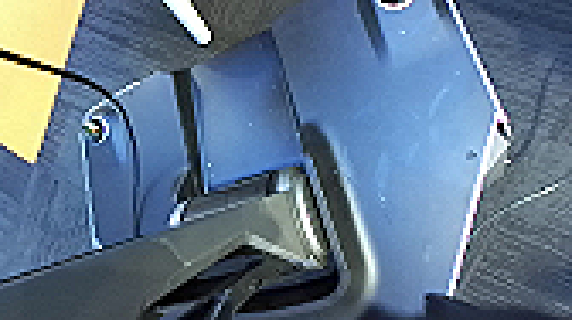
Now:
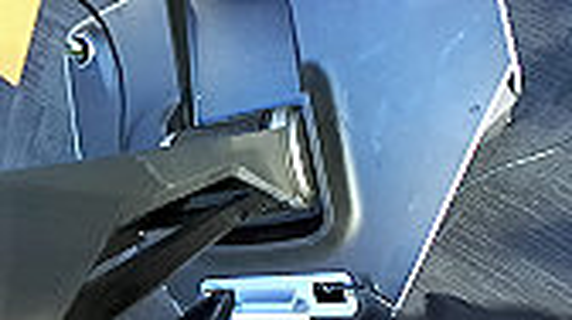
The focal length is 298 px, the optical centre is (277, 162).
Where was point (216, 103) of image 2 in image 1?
[224, 169]
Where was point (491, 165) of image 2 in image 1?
[501, 204]
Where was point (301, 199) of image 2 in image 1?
[314, 260]
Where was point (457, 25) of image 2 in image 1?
[440, 81]
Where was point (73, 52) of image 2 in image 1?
[89, 133]
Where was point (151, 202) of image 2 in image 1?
[170, 283]
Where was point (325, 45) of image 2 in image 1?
[321, 109]
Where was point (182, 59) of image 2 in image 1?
[188, 130]
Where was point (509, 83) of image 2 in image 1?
[499, 129]
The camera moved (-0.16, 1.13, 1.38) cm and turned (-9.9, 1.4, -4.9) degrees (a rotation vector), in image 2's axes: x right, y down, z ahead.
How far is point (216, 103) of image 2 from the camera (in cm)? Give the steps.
Same point in image 1: (224, 169)
Lens distortion: small
Without the rotation = (224, 169) rotated by (9.9, -1.4, 4.9) degrees = (218, 112)
Disparity in y = 112 - 103 = 9 px, too small to triangulate
Depth by eye ≈ 46.2 cm
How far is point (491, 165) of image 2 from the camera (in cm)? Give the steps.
Same point in image 1: (501, 204)
Lens distortion: small
Without the rotation = (501, 204) rotated by (9.9, -1.4, 4.9) degrees = (485, 170)
Disparity in x = 485 - 491 = -6 px, too small to triangulate
Depth by eye ≈ 55.0 cm
